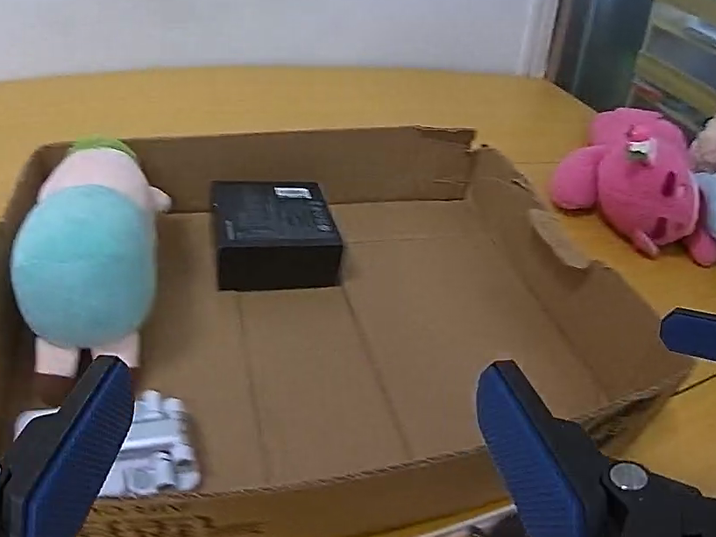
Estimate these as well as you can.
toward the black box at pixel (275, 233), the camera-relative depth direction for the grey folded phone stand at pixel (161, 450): farther
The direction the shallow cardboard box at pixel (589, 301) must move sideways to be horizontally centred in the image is left.
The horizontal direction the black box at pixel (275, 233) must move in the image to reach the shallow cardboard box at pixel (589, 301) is right.
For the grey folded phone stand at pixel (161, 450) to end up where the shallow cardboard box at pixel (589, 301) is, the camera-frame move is 0.287 metres right, 0.060 metres up and 0.098 metres forward.
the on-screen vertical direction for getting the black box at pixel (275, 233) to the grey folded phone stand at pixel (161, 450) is down
